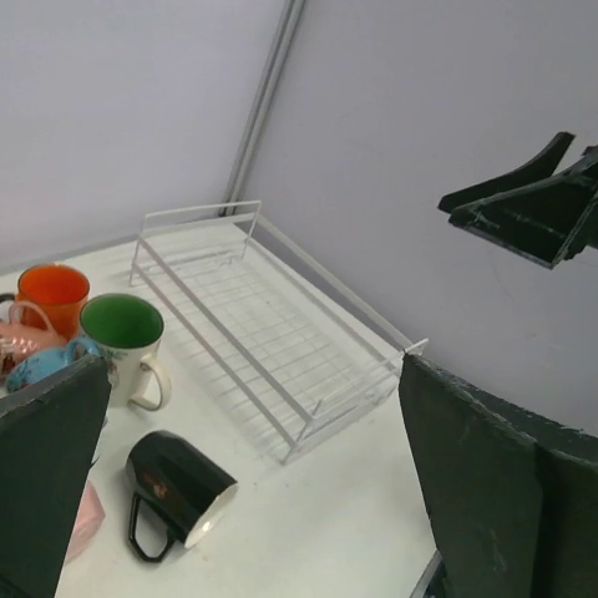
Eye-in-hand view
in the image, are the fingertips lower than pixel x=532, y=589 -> no
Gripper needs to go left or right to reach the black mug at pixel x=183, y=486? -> left
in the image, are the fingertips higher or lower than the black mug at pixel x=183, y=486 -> higher
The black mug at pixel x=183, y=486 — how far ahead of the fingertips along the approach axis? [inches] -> 3.7
